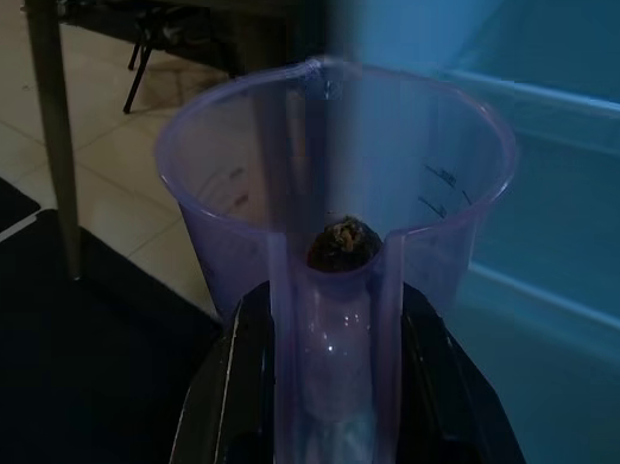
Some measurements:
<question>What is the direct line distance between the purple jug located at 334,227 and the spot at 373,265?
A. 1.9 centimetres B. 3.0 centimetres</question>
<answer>A.</answer>
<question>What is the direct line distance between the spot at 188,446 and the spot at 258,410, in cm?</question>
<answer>1.1 centimetres</answer>
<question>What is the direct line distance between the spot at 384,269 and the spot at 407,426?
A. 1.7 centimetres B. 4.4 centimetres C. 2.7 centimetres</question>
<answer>C.</answer>
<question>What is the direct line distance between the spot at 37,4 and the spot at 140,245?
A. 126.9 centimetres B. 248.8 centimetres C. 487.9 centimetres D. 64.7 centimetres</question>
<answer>D.</answer>
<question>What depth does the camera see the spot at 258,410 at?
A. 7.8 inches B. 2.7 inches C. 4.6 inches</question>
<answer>B.</answer>
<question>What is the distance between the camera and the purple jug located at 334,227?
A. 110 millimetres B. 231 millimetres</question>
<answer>A.</answer>
